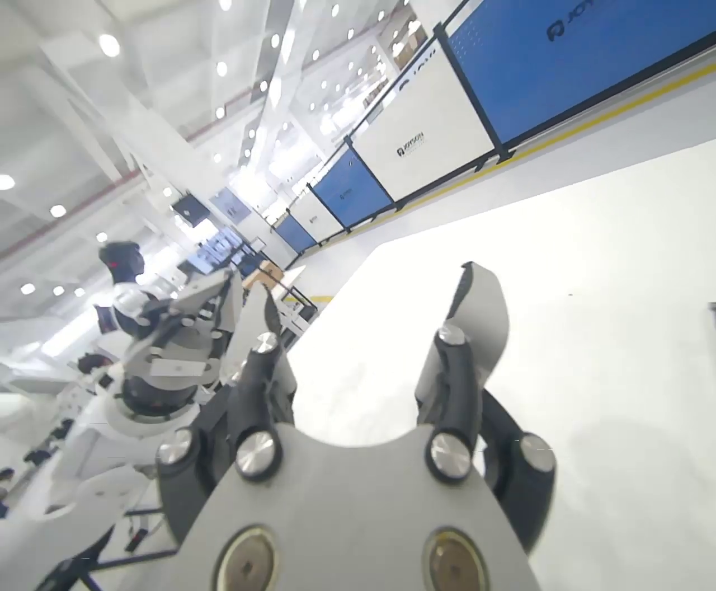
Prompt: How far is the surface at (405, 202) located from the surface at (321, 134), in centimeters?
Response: Best guess: 352.6 centimeters.

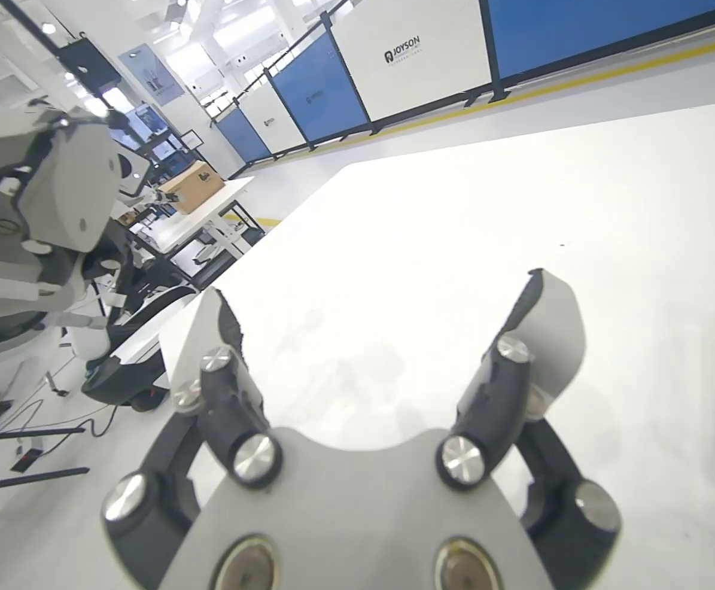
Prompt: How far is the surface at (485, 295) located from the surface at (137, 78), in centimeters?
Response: Best guess: 509.1 centimeters.

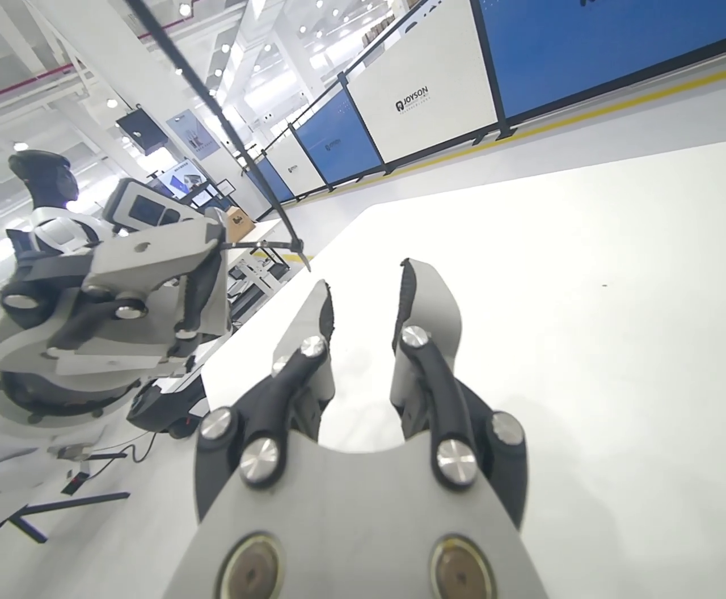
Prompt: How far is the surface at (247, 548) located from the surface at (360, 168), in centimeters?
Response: Best guess: 388.6 centimeters.

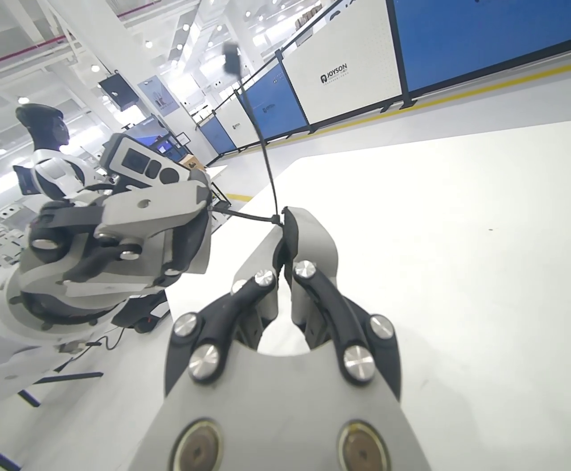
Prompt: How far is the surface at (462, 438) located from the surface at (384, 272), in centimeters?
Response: Best guess: 14.4 centimeters.

